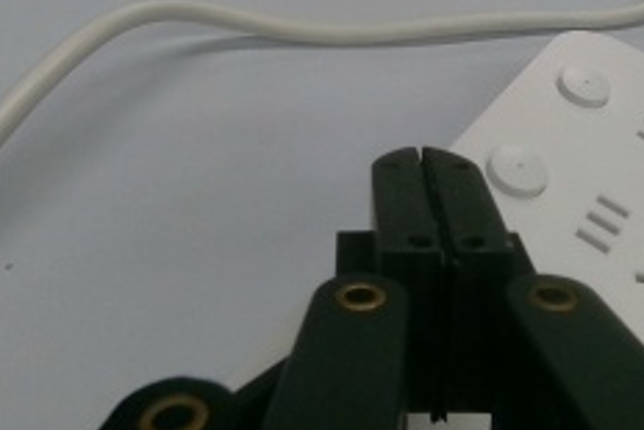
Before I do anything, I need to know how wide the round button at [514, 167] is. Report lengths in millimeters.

14

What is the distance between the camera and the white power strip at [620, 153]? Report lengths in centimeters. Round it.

15

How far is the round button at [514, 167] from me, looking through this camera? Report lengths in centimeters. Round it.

14

